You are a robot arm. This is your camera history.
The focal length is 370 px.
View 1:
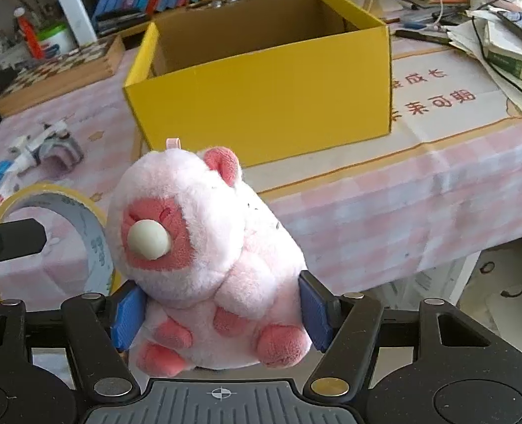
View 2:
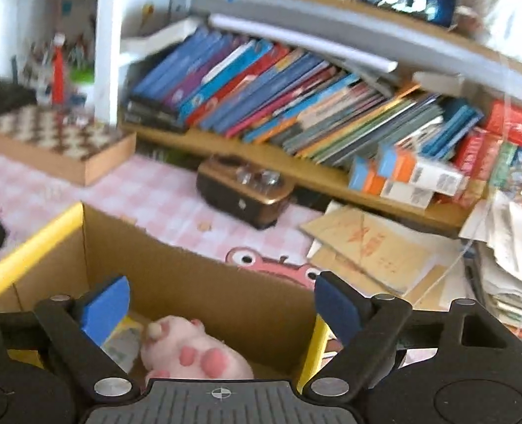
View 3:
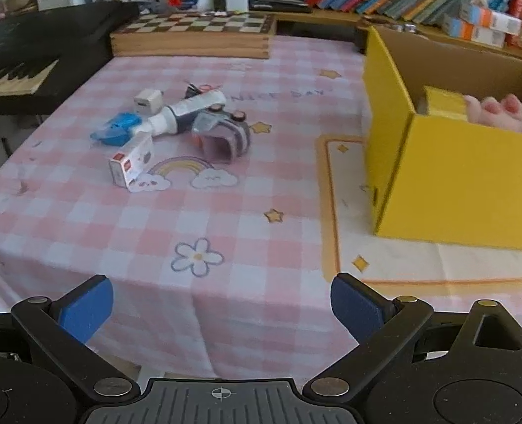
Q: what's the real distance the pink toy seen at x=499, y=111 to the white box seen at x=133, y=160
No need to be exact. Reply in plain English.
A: Around 40 centimetres, point to point.
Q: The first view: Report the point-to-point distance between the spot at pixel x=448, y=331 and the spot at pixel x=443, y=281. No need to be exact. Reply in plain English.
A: About 73 centimetres, straight-line.
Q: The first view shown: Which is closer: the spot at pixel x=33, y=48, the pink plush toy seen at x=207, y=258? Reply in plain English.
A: The pink plush toy seen at x=207, y=258 is nearer the lens.
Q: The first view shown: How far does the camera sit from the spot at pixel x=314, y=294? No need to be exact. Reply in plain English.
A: Approximately 11 centimetres.
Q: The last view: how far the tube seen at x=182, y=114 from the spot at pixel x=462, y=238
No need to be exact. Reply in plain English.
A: roughly 31 centimetres
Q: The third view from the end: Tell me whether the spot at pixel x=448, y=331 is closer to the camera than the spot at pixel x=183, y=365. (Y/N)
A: Y
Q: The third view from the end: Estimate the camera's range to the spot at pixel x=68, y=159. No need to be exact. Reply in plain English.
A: The depth is 42 centimetres.
